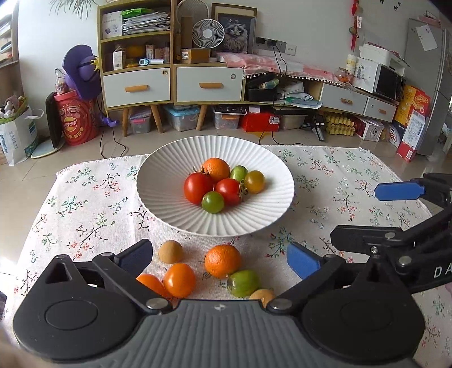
Prompt: What would you say the width of the small round green tomato seen at (212, 202) is (cm)? No need to be exact.
Response: My estimate is 3 cm.

Prompt: How far from the camera would you say the small round green tomato seen at (212, 202) is (cm)? No need to be exact.
Response: The camera is 24 cm from the small round green tomato seen at (212, 202).

Prompt: Compute the depth of the white ribbed bowl seen at (162, 175) in camera coordinates. Give it in cm. No need to be exact.
Response: The depth is 28 cm.

Prompt: Let me know the depth of the fan seen at (208, 31). Give it in cm. No need to be exact.
Response: That's 89 cm.

